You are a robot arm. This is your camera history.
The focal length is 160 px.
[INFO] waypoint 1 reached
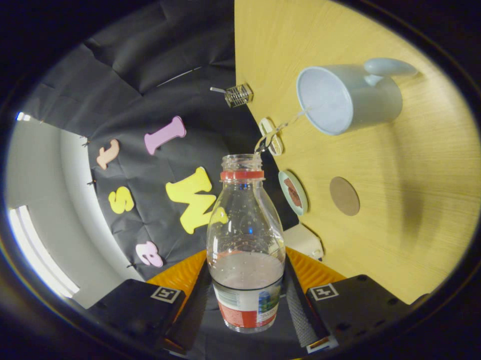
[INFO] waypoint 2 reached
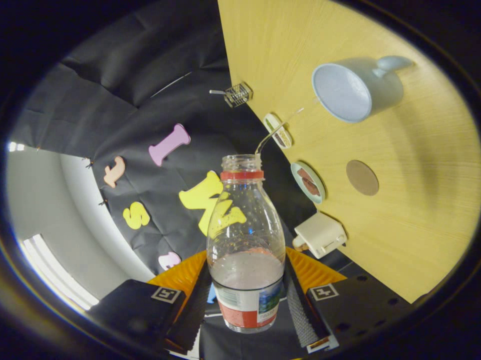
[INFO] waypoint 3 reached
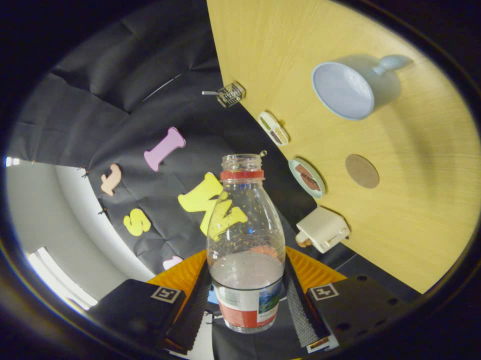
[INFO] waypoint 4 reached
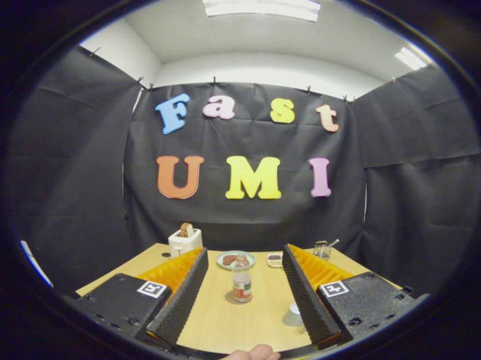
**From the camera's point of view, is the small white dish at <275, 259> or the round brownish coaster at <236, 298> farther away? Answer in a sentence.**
From the camera's viewpoint, the farther of the round brownish coaster at <236, 298> and the small white dish at <275, 259> is the small white dish.

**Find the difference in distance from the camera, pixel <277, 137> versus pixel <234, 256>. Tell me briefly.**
The range offset of pixel <277, 137> beyond pixel <234, 256> is 29.8 centimetres.

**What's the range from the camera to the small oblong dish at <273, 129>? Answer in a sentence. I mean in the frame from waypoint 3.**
Measured from the camera, the small oblong dish at <273, 129> is 59.5 centimetres away.

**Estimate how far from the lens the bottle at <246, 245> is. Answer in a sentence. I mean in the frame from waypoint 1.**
From the lens, the bottle at <246, 245> is about 9.1 centimetres away.

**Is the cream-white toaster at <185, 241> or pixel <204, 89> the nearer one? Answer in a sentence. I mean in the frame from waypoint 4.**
Looking at the cream-white toaster at <185, 241> and pixel <204, 89>, what sits nearer the lens is the cream-white toaster at <185, 241>.

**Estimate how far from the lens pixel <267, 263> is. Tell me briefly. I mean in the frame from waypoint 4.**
The distance from the camera to pixel <267, 263> is 66.9 centimetres.

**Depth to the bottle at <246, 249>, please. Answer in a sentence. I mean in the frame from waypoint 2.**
Along the camera's viewing axis, the bottle at <246, 249> is 9.1 centimetres out.

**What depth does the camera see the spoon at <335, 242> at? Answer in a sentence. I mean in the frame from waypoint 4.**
The spoon at <335, 242> has a depth from the camera of 73.6 centimetres.

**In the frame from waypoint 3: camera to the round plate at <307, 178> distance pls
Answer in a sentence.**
The round plate at <307, 178> has a depth from the camera of 58.2 centimetres.

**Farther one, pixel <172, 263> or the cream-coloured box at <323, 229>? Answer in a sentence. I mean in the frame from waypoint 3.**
Checking pixel <172, 263> against the cream-coloured box at <323, 229>, the farther from the camera turns out to be pixel <172, 263>.

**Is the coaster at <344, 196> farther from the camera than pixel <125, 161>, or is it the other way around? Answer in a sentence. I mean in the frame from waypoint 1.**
Of the coaster at <344, 196> and pixel <125, 161>, the one farther from the camera is pixel <125, 161>.

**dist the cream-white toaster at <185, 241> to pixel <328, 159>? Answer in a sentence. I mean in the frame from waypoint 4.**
Pixel <328, 159> lies at a distance from the cream-white toaster at <185, 241> of about 104.9 centimetres.

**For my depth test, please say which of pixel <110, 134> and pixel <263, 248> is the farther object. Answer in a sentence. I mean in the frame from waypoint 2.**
Out of pixel <110, 134> and pixel <263, 248>, the one further from the camera is pixel <110, 134>.

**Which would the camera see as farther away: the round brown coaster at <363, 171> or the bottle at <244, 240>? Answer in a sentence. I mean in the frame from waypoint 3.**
Of the round brown coaster at <363, 171> and the bottle at <244, 240>, the camera is farther from the round brown coaster.

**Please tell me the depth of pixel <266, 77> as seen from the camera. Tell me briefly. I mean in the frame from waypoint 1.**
In camera coordinates, pixel <266, 77> has a depth of 39.0 centimetres.

